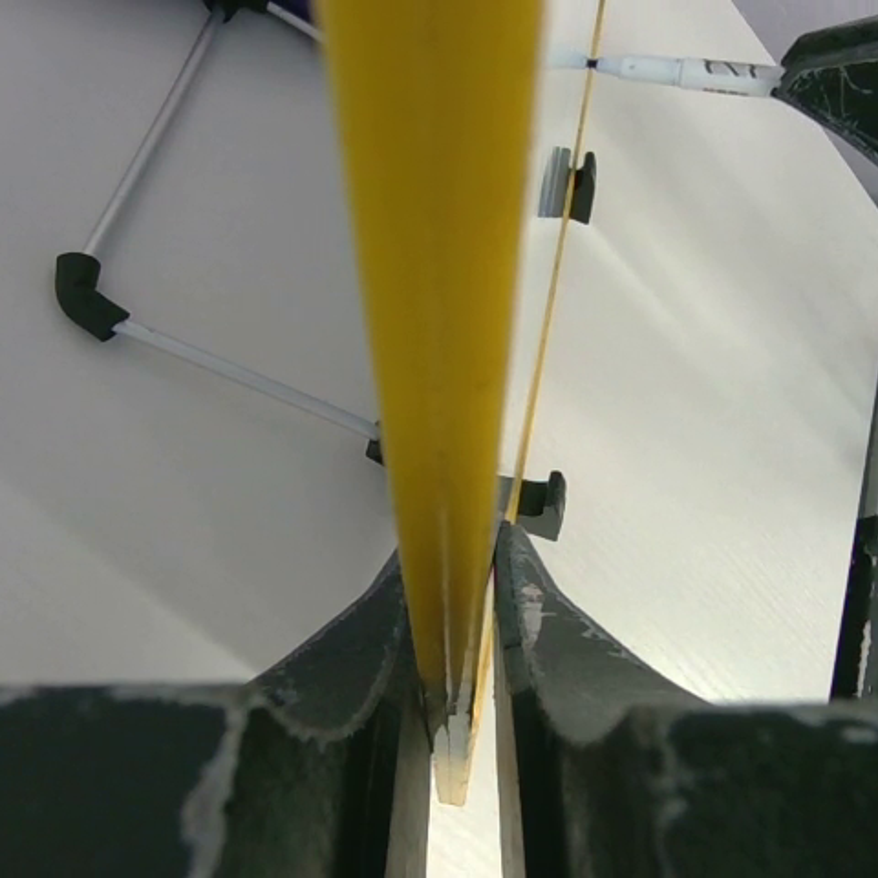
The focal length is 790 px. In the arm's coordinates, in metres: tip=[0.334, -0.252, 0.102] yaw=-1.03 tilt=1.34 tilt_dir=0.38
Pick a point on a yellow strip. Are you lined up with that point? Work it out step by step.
Yellow strip: at (430, 59)
Going straight down, the gripper lands at: (271, 620)
Offset right in the picture ≈ -0.065 m, ignoring height (the point only appears right of the landing spot because of the viewpoint)
Offset up in the picture ≈ -0.010 m, ignoring height (the point only appears above the landing spot because of the viewpoint)
Picture right, in the arm's axes = (cos(yaw), sin(yaw)) = (cos(-1.03), sin(-1.03)) = (0.515, -0.857)
Picture up, in the arm's axes = (-sin(yaw), cos(yaw)) = (0.857, 0.515)
Move = offset right × picture right + offset up × picture up = -0.065 × (0.515, -0.857) + (-0.010) × (0.857, 0.515) = (-0.042, 0.051) m
New position = tip + move = (0.334, -0.252) + (-0.042, 0.051) = (0.292, -0.201) m
Length of the move = √((-0.042)² + 0.051²) = 0.066 m
Lined up (within 0.02 m)? 0.066 ≥ 0.02, so no
